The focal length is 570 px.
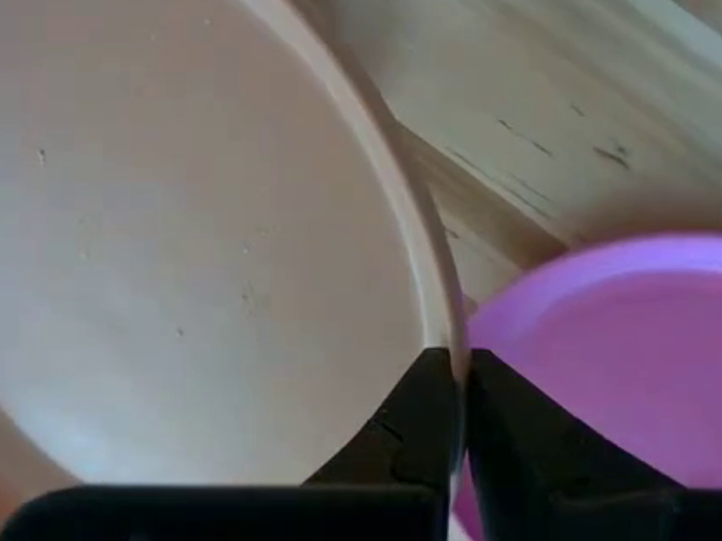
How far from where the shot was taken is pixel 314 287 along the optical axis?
0.405 feet

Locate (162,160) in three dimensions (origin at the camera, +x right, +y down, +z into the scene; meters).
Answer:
(-0.044, -0.024, 0.129)

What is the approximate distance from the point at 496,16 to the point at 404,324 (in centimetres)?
14.0

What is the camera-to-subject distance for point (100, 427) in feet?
0.542

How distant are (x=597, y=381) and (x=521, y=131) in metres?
0.112

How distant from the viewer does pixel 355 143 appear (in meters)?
0.107

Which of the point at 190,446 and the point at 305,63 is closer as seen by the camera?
the point at 305,63

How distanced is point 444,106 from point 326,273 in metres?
0.124

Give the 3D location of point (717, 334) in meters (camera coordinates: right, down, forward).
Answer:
(0.140, 0.025, 0.208)

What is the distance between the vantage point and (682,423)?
0.226m

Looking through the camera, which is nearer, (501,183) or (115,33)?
(115,33)

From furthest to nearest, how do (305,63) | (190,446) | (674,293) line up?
(674,293)
(190,446)
(305,63)

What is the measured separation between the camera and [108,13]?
12.2 cm

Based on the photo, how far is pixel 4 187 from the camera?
0.489 ft

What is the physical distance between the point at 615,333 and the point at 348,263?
0.153 meters

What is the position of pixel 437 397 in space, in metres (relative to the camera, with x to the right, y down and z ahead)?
(0.011, 0.018, 0.081)

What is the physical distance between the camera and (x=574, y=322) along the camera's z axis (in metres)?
0.230

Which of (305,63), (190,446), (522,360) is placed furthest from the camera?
(522,360)

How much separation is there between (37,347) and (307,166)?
0.336 ft

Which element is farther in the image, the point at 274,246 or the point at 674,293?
the point at 674,293

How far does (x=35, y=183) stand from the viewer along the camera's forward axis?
0.477 feet

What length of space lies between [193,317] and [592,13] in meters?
0.164

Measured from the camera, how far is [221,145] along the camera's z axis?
12.2cm
